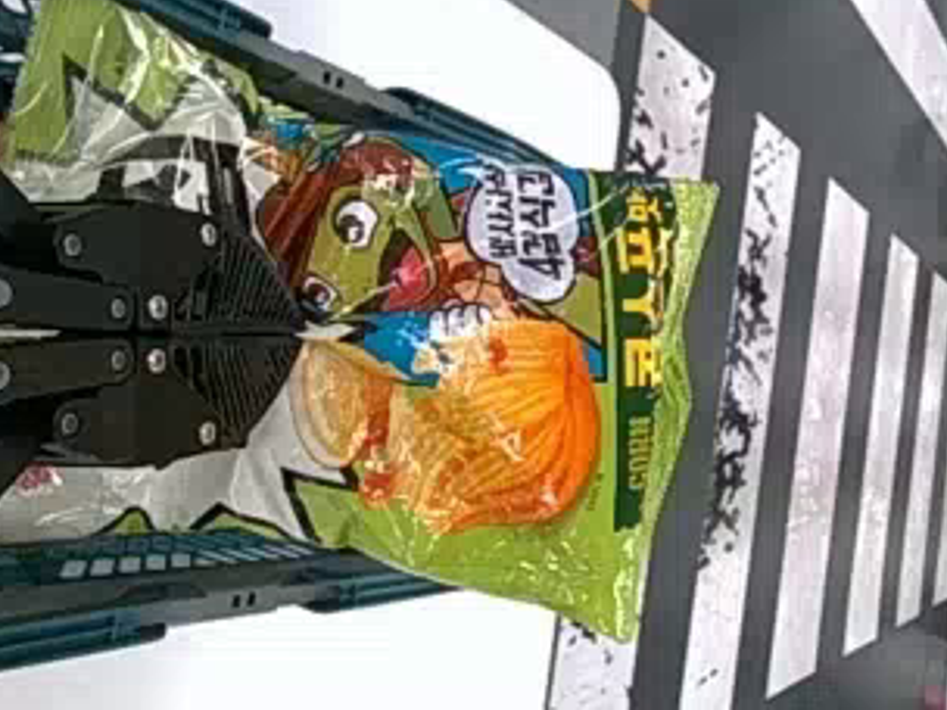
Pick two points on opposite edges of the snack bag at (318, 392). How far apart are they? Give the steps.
Real size ≈ 15.3 cm
Opposite edges: (284, 534), (381, 132)
Size in pixels = sqrt((381 - 284)^2 + (534 - 132)^2) = 414 px
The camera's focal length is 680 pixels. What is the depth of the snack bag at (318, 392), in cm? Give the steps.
Distance = focal length * real size / size in pixels = 680 * 15.3 / 414 = 25.1 cm
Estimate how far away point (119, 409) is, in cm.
16.9
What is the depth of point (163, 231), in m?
0.186
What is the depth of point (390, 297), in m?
0.235
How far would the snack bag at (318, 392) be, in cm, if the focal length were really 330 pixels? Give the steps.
Distance = focal length * real size / size in pixels = 330 * 15.3 / 414 = 12.2 cm
